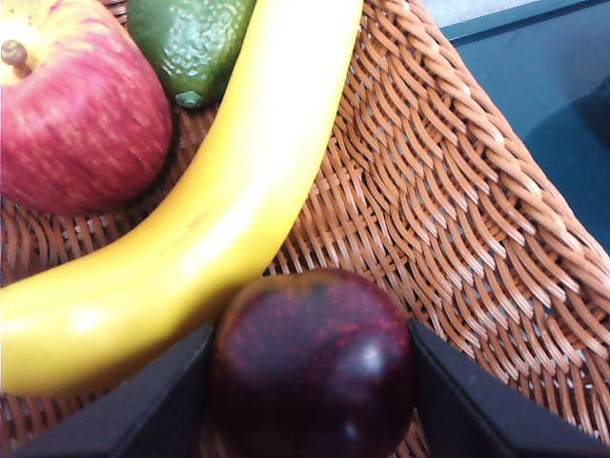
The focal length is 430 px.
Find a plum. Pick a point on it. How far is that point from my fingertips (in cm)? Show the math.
Where the fingertips would meet: pixel (315, 333), depth ≈ 12.3 cm
Plum: pixel (314, 366), depth ≈ 9.8 cm
Ahead = object depth − fingertip depth = 9.8 − 12.3 = -2.5 cm
Right of the fingertips ≈ -0.1 cm
Down from the fingertips ≈ 0.1 cm
Total distance = √(ahead² + right² + down²) = √((-2.5)² + (-0.1)² + 0.1²) = 2.5 cm
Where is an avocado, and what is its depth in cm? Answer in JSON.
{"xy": [192, 43], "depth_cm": 16.3}
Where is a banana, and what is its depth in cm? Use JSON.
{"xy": [205, 219], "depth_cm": 13.7}
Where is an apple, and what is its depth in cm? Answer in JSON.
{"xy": [81, 109], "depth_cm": 12.9}
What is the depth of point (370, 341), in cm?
10.2
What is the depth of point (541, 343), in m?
0.14
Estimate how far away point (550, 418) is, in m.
0.07
